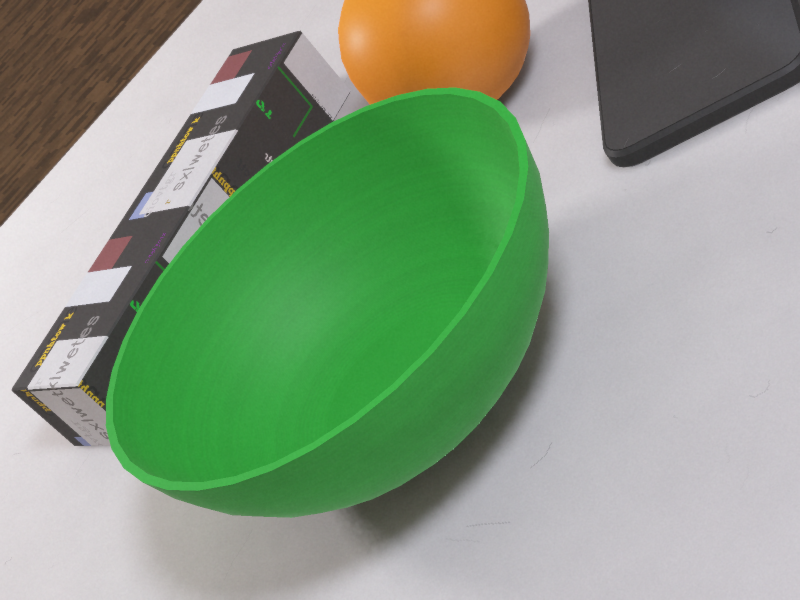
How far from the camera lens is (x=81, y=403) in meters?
0.62

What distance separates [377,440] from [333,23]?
376 millimetres

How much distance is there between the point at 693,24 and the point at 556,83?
0.07 meters

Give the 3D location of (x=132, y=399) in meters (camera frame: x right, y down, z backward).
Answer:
(-0.089, 0.033, -0.544)

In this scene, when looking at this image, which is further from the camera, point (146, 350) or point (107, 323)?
point (107, 323)

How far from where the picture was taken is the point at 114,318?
62.6cm

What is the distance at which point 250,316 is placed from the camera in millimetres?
584

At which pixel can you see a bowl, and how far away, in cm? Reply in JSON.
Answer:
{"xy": [339, 313], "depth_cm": 58.4}

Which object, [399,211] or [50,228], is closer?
[399,211]

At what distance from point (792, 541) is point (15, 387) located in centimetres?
33.9

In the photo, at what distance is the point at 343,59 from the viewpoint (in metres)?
0.63

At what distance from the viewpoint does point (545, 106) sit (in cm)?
61.8

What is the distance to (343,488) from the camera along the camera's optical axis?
0.47 m

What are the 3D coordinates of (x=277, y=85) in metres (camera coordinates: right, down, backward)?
(-0.052, -0.091, -0.693)

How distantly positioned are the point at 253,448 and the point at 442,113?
0.426ft

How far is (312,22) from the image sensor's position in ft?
2.63

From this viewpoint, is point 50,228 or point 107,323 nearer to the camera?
point 107,323

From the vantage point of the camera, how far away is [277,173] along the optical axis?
58.3 centimetres
